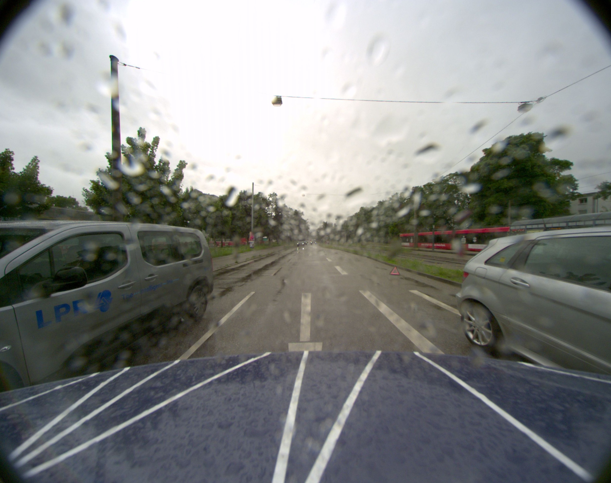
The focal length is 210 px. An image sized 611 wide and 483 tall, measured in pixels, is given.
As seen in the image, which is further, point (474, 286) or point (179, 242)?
point (179, 242)

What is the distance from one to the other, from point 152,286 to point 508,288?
4.45 meters

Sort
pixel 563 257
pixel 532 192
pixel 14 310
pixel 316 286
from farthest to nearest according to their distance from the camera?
pixel 532 192 > pixel 316 286 > pixel 563 257 > pixel 14 310

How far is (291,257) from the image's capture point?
20.9 metres

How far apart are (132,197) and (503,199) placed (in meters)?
47.0

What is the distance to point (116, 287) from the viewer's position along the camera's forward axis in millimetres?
2487

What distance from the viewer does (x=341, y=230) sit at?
7571 cm

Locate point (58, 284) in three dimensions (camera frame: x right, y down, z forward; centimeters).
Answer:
(-259, 42, 224)

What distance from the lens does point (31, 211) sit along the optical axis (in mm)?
12414

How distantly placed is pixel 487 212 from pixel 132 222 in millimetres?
49864

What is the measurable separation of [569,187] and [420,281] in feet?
210

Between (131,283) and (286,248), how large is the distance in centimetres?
3830

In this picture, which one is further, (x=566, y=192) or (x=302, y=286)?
(x=566, y=192)

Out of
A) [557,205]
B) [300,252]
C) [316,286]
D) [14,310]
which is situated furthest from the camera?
[557,205]

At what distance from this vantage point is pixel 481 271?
2.94m

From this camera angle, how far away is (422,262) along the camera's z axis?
1134 cm

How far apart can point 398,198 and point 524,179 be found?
1664 inches

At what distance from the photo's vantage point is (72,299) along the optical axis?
1934 mm

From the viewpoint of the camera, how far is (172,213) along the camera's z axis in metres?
13.1

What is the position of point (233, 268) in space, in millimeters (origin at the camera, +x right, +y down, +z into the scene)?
(-4465, 1474, 13035)

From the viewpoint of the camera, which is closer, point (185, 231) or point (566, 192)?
point (185, 231)

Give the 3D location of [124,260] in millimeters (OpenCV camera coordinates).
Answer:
(-2230, 204, 2629)

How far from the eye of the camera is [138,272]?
283 cm
